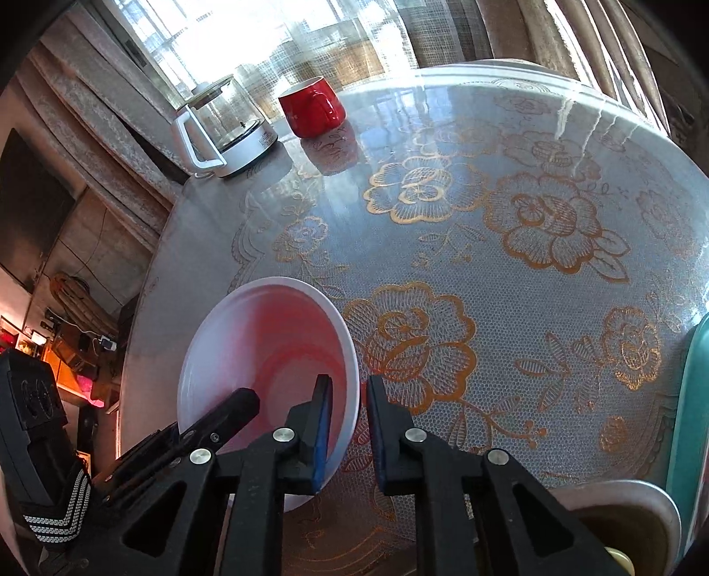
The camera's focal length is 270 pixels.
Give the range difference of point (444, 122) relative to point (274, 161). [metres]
-0.093 m
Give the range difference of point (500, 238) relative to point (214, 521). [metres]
0.118 m
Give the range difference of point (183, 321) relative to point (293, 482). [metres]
0.189 m
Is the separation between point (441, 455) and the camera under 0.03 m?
No
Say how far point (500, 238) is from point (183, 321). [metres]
0.303 m
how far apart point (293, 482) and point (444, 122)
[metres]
0.376 m
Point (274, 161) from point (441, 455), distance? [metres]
0.422 m
